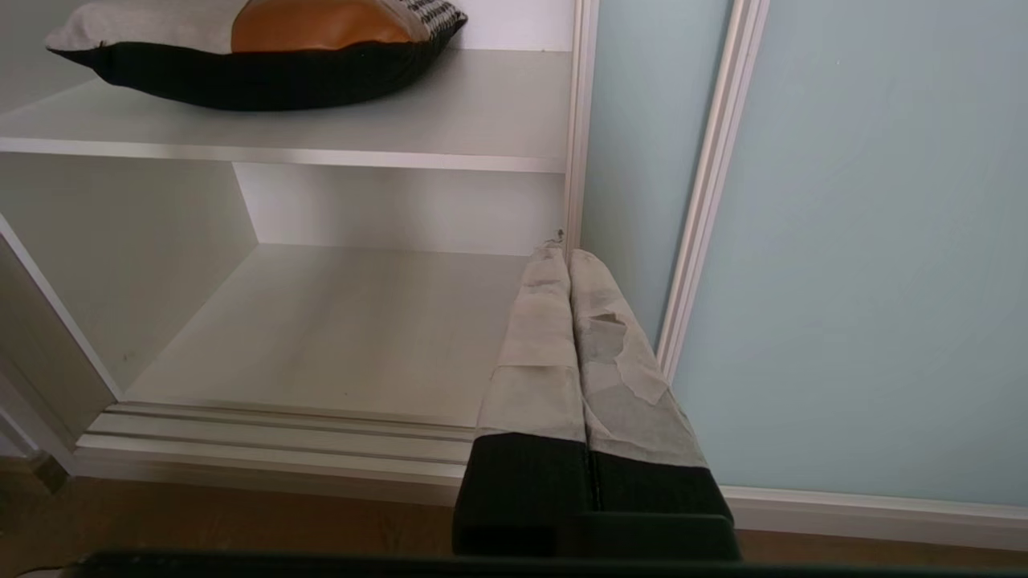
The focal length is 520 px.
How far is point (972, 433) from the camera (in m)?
0.62
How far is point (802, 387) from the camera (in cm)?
59.9
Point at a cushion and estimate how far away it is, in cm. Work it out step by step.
Pixel: (234, 54)
Edge pixels: (59, 55), (438, 55)
Size in pixels = 438 - 59 = 379 px
True size: about 42.2 cm
Depth = focal length * true size / size in pixels = 520 * 42.2 / 379 = 57.9 cm
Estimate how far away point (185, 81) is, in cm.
59.7
